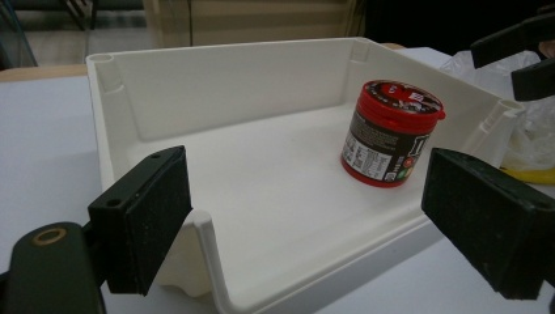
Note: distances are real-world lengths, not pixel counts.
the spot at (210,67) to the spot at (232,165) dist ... 97 mm
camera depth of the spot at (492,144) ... 220 mm
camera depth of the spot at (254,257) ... 187 mm
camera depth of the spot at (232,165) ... 258 mm
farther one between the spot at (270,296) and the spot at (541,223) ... the spot at (270,296)
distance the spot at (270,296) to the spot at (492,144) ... 205 mm
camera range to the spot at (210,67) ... 271 mm
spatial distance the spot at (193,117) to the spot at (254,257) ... 160 mm
